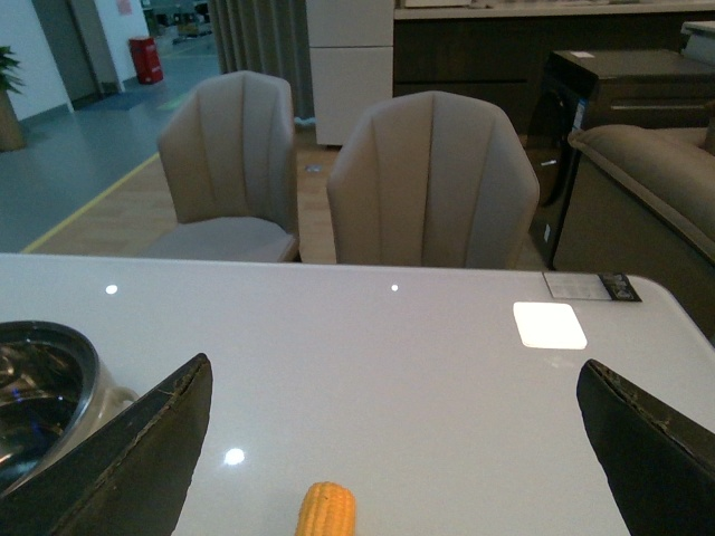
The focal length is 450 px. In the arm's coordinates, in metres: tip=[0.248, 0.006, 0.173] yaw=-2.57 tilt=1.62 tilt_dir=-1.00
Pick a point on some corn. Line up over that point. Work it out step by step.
Corn: at (329, 503)
Where the gripper would land: below the image
Offset right in the image ~ -0.041 m
Offset up in the image ~ 0.162 m
Image right, in the arm's axes = (cos(yaw), sin(yaw)) = (cos(-2.57), sin(-2.57)) = (-0.841, -0.541)
Image up, in the arm's axes = (-sin(yaw), cos(yaw)) = (0.541, -0.841)
Move = offset right * image right + offset up * image up = -0.041 * (-0.841, -0.541) + 0.162 * (0.541, -0.841) = (0.122, -0.114) m
Goal = tip + move = (0.248, 0.006) + (0.122, -0.114) = (0.370, -0.108) m
Length of the move = sqrt(0.122**2 + (-0.114)**2) = 0.167 m
Lined up before moving (within 0.02 m)? 0.167 >= 0.02, so no
